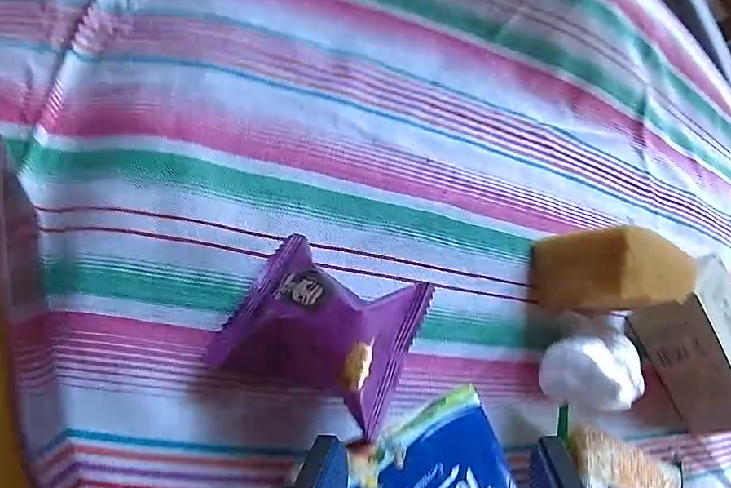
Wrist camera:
Along the image's vertical axis, the blue tissue pack is displaced from the yellow sponge in this direction: down.
The horizontal direction the yellow sponge must move in the image to reach the blue tissue pack is left.
